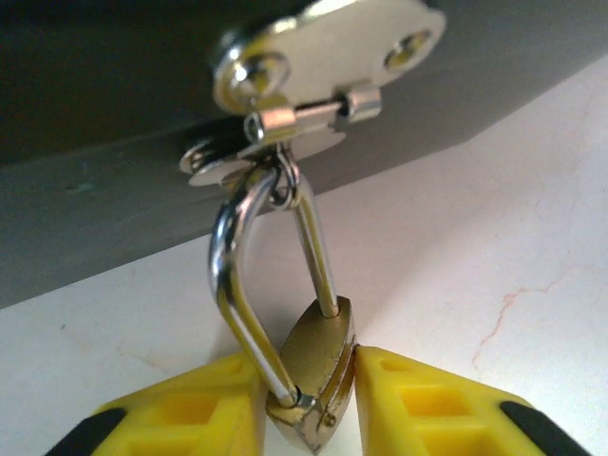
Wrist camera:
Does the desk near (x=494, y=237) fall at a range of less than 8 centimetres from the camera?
no
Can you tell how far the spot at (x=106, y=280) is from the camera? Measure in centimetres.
Its depth is about 9.1 centimetres.
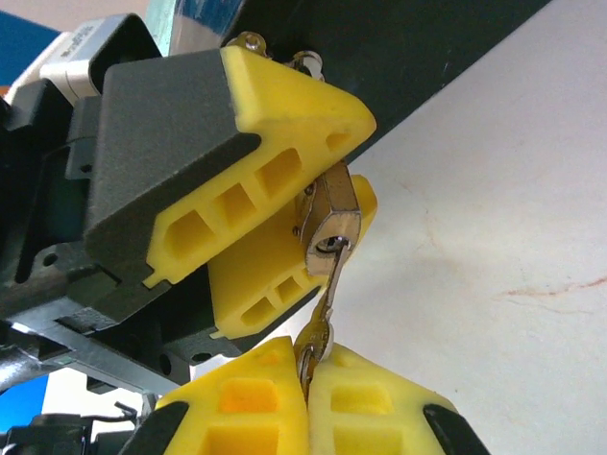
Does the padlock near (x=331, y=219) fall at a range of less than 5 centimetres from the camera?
no
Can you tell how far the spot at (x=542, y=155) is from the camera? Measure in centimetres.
Its depth is about 11.2 centimetres.
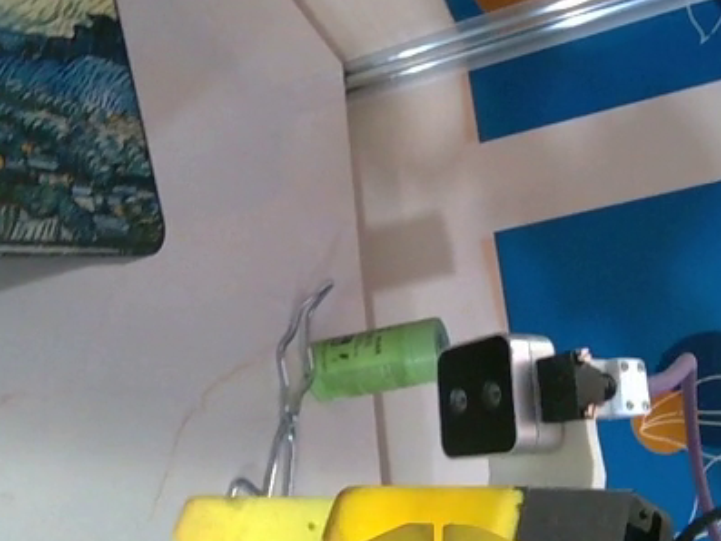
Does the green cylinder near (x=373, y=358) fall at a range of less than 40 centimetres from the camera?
no
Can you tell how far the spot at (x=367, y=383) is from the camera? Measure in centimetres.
Its depth is about 55.1 centimetres.
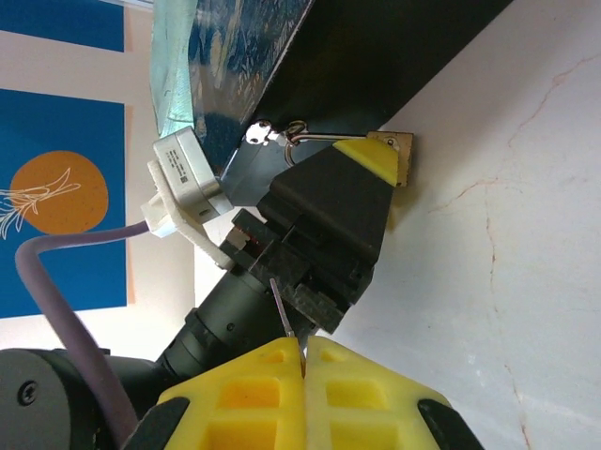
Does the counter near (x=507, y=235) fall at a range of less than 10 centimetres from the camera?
no
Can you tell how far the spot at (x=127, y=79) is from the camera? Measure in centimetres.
Its depth is about 75.4 centimetres.
